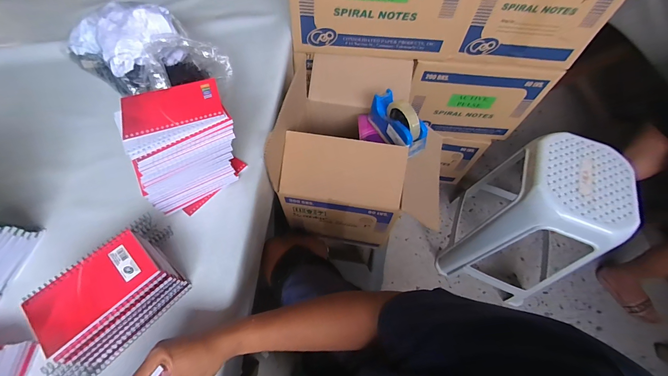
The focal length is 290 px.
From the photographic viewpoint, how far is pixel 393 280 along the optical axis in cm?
123.1

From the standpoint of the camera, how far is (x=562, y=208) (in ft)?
2.466

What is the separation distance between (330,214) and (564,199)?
0.626 meters

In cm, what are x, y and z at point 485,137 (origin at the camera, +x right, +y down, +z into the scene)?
(53.4, -17.7, 100.6)

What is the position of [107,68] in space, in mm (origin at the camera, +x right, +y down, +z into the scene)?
(-441, -233, 557)

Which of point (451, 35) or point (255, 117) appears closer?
point (255, 117)

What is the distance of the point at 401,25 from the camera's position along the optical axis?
692 mm

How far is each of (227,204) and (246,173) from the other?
6.7 centimetres

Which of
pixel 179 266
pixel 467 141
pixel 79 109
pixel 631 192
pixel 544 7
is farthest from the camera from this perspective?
pixel 467 141

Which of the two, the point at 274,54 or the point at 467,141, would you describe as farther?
the point at 467,141

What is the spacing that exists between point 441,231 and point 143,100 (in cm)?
123.8

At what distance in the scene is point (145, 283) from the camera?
349 mm

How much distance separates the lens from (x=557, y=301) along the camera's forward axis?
3.830 ft

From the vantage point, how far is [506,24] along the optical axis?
2.250ft

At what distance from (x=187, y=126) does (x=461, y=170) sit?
107.9 cm

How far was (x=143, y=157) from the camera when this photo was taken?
0.366m

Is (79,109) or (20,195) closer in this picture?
(20,195)

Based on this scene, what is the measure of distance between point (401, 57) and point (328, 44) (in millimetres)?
199

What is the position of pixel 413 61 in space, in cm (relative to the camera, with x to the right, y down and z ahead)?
(21.5, -34.1, 77.1)

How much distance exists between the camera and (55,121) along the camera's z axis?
562 mm

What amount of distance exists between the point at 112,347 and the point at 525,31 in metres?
1.010

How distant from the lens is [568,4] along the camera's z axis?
0.635m

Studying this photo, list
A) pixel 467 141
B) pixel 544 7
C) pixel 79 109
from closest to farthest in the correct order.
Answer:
pixel 79 109
pixel 544 7
pixel 467 141
